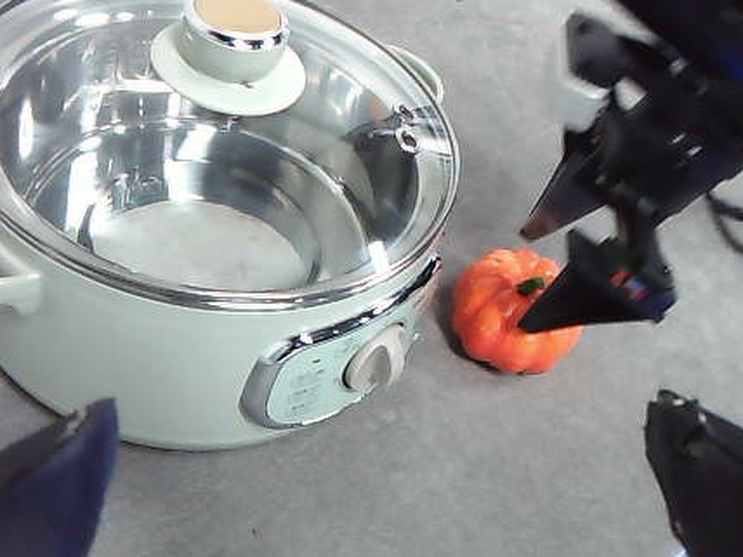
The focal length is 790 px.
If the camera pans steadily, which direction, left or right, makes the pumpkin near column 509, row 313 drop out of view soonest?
left

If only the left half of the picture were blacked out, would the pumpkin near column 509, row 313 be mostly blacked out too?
no

